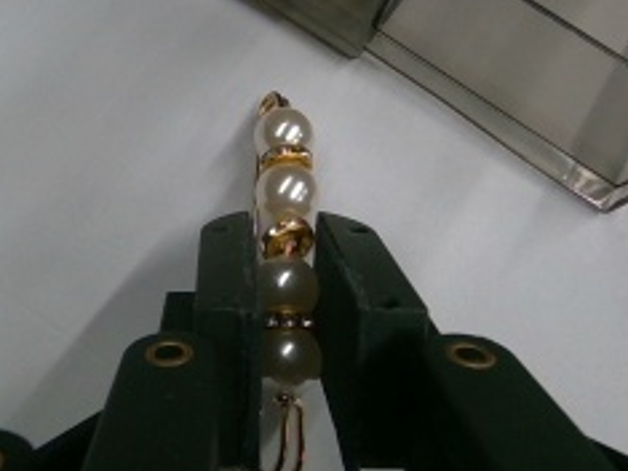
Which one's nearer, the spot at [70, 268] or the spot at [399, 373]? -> the spot at [399, 373]
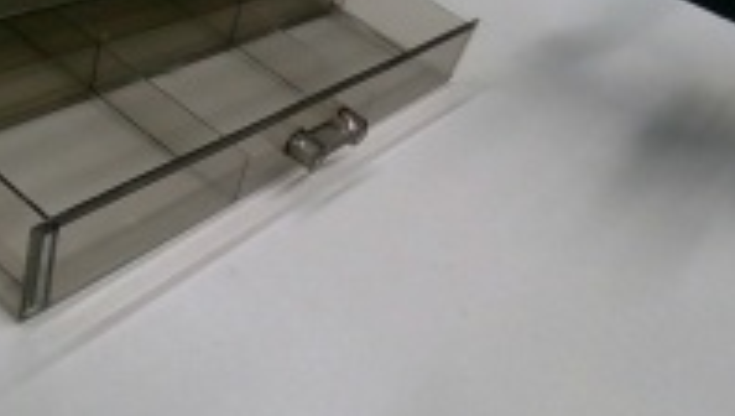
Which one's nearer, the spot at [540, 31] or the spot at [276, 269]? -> the spot at [276, 269]
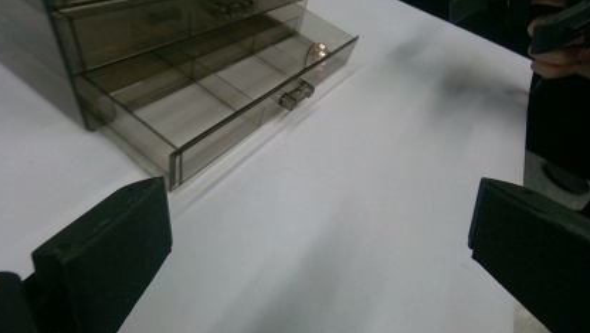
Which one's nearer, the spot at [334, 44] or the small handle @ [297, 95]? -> the small handle @ [297, 95]
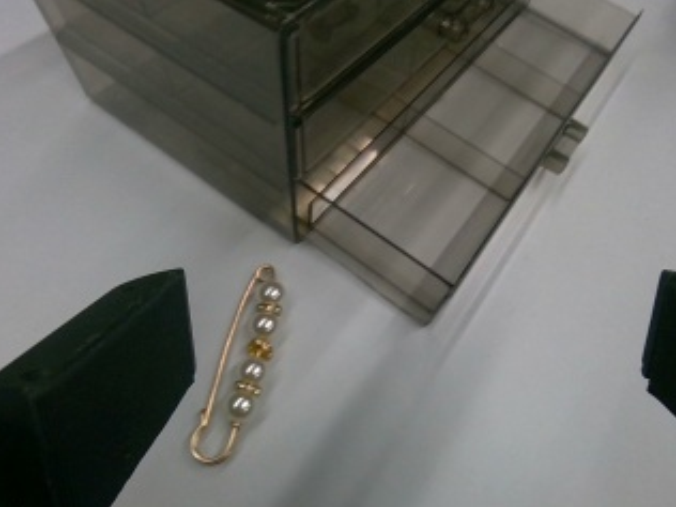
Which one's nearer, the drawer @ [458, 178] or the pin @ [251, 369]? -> the pin
